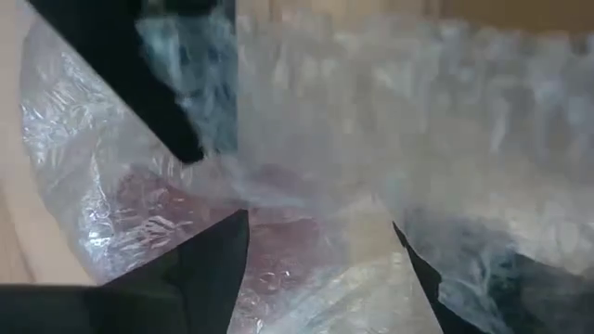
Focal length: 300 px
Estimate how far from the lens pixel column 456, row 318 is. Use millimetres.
77
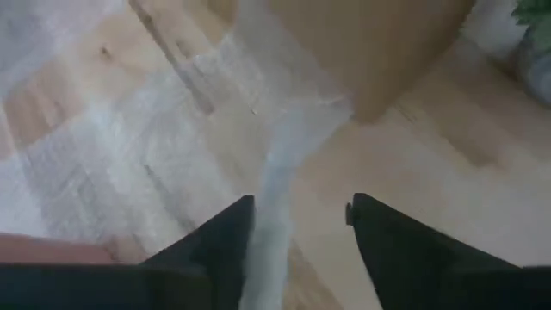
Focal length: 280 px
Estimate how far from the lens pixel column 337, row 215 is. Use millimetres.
207
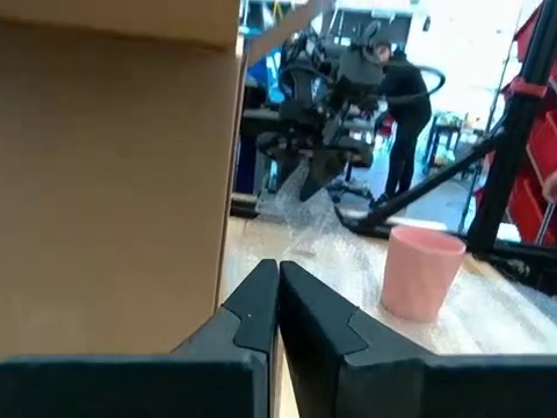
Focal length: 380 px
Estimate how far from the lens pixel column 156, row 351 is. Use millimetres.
281
